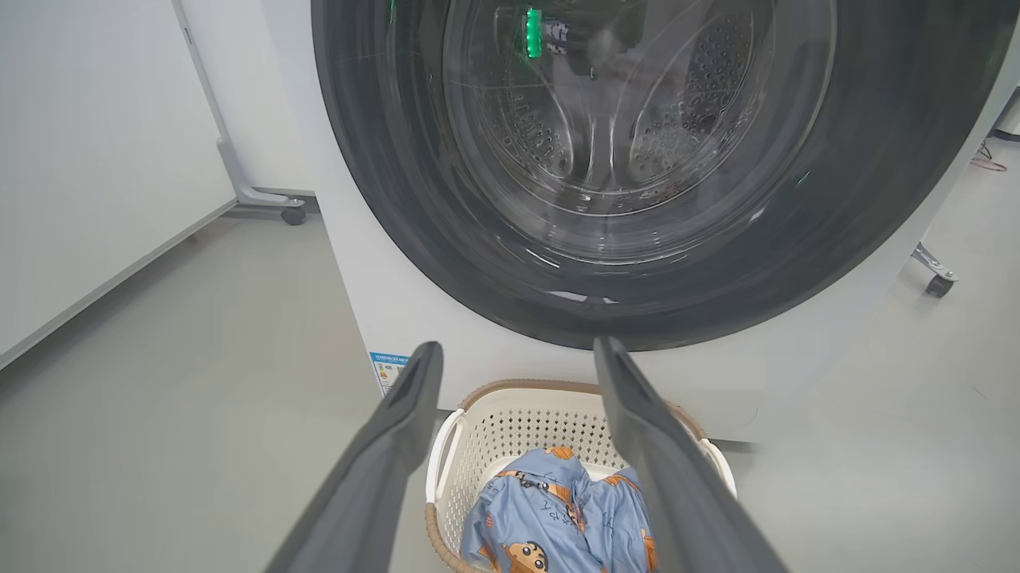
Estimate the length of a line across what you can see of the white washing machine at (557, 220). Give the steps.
Real size: about 58.0 cm
Edges: (325, 220), (931, 220)
Size in pixels = 931 - 325 = 606 px
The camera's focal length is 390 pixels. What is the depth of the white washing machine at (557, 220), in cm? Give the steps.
Distance from the camera = focal length * real size / size in pixels = 390 * 58.0 / 606 = 37.3 cm
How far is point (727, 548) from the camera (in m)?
0.058
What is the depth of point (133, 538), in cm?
46.7
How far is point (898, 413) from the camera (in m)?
0.638
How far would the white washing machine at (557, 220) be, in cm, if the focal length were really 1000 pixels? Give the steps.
Distance from the camera = focal length * real size / size in pixels = 1000 * 58.0 / 606 = 95.7 cm
